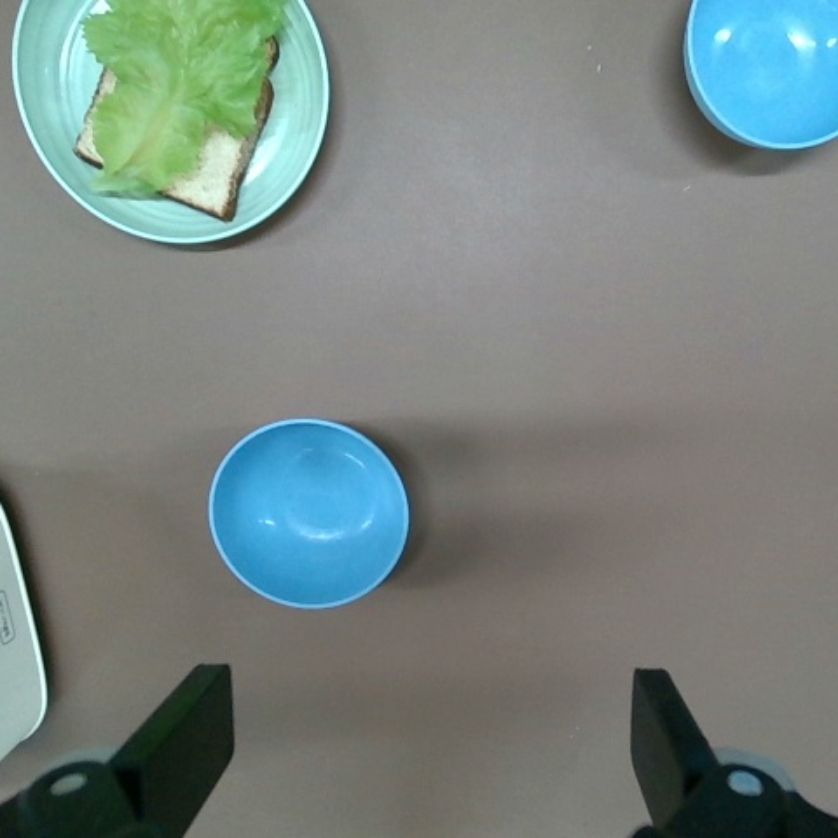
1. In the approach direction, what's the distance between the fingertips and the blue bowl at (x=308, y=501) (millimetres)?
333
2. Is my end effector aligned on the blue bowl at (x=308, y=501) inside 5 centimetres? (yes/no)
no
